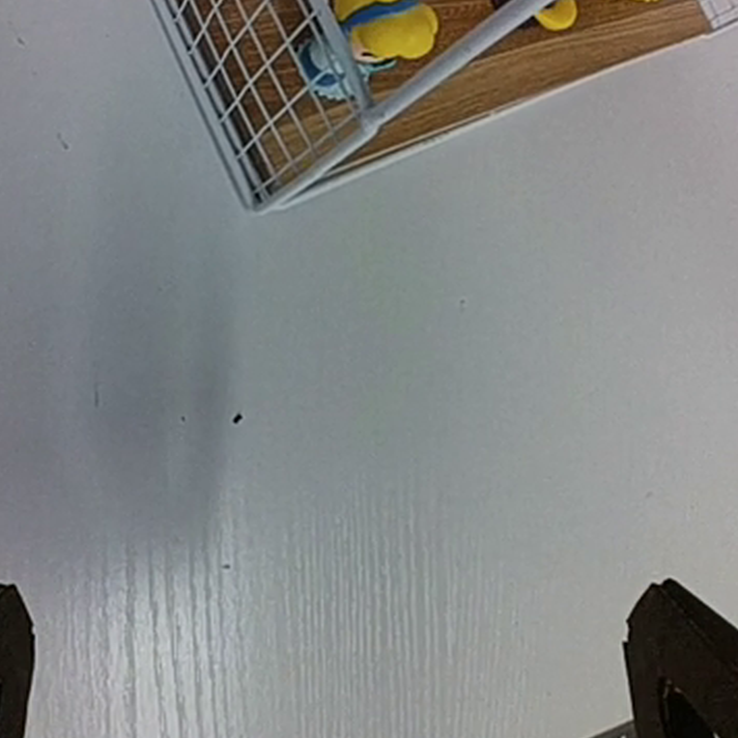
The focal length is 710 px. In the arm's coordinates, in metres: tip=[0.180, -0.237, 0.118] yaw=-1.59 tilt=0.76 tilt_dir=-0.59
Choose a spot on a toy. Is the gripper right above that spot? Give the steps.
Toy: at (386, 23)
Spot straight below the gripper: (147, 512)
Gap right in the image ~ 0.048 m
Gap up in the image ~ 0.138 m
Image right, in the arm's axes = (cos(yaw), sin(yaw)) = (cos(-1.59), sin(-1.59)) = (-0.019, -1.000)
Image up, in the arm's axes = (-sin(yaw), cos(yaw)) = (1.000, -0.019)
Move = gap right * image right + gap up * image up = 0.048 * (-0.019, -1.000) + 0.138 * (1.000, -0.019) = (0.137, -0.051) m
Target = tip + move = (0.180, -0.237) + (0.137, -0.051) = (0.317, -0.288) m
Distance to move = sqrt(0.137**2 + (-0.051)**2) = 0.146 m
Lined up (within 0.02 m)? 0.146 >= 0.02, so no
